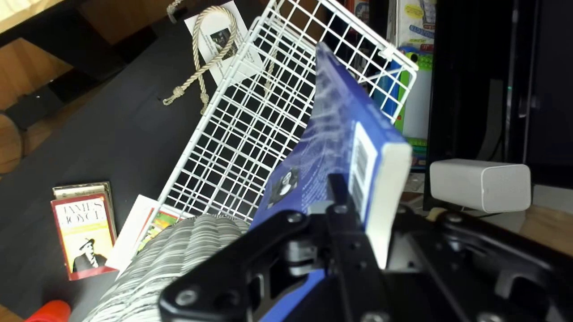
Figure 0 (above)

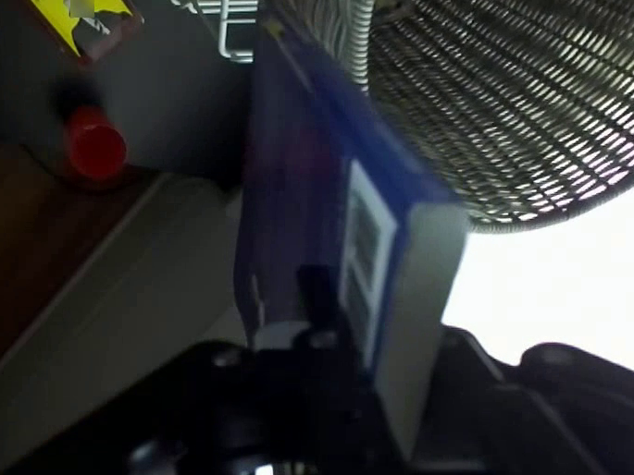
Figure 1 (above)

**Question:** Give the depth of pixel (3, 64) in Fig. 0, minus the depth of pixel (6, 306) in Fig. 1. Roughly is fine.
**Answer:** -489 millimetres

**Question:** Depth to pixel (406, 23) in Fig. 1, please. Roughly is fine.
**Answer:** About 588 millimetres

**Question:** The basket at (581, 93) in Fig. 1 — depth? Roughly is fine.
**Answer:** About 504 millimetres

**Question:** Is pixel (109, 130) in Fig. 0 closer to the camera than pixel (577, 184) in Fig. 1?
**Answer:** Nope

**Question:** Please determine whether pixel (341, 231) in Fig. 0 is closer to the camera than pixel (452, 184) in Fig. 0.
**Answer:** Yep

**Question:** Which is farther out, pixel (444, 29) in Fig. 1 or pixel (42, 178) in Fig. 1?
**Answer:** Pixel (42, 178) in Fig. 1

